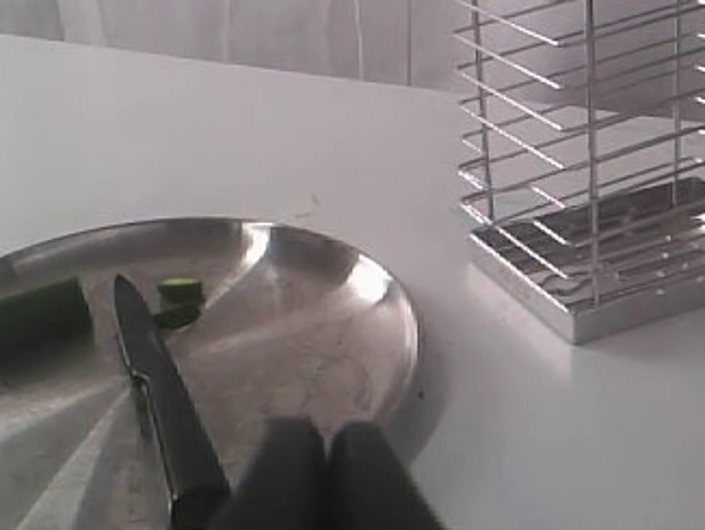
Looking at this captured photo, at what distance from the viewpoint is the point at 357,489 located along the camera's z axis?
10.1 cm

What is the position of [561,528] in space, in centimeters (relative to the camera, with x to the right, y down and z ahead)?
(7.2, 9.2, 37.9)

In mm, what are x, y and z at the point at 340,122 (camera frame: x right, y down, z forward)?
(-8, -101, 745)

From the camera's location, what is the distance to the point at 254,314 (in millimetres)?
496

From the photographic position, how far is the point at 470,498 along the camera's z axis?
39.4 centimetres

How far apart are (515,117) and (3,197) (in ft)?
1.14

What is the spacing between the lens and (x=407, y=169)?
2.193 ft

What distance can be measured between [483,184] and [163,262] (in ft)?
0.62

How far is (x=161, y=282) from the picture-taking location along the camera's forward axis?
0.53 metres

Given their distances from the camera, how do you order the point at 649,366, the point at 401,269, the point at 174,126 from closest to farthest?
the point at 649,366 < the point at 401,269 < the point at 174,126

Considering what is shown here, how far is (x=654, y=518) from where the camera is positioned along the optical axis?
381mm

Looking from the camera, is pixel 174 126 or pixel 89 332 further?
pixel 174 126

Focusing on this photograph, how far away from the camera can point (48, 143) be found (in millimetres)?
741

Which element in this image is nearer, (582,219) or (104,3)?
(582,219)

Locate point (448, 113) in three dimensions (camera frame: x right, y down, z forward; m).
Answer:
(0.067, -0.106, 0.743)

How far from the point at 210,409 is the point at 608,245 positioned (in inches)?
9.22

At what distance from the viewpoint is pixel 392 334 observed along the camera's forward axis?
0.47 m

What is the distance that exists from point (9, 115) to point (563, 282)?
46.8cm

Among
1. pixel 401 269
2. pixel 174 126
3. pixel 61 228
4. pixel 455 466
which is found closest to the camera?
pixel 455 466

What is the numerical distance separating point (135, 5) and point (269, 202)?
47.2cm

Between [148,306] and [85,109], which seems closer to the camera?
[148,306]

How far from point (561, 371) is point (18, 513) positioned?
230mm

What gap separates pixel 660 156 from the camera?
26.13 inches
